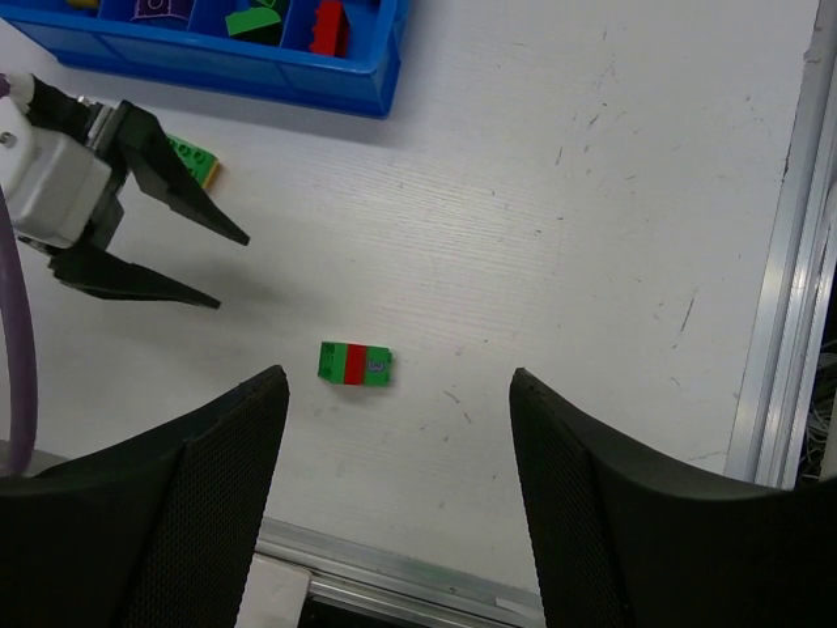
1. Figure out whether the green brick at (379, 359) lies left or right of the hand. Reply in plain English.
Should be left.
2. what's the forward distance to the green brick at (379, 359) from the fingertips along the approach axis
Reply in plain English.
Around 15.9 cm to go.
